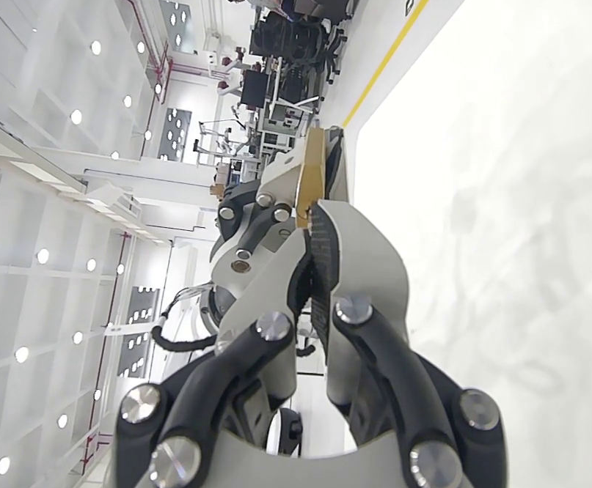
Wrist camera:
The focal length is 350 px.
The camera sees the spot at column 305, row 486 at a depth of 7.0 cm.
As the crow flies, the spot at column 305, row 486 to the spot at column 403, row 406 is 2.7 cm.
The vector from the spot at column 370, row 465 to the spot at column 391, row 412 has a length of 1.3 cm.
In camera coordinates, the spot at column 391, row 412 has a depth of 8.1 cm.
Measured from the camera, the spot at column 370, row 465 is 7.2 cm away.
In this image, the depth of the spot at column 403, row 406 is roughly 7.9 cm.
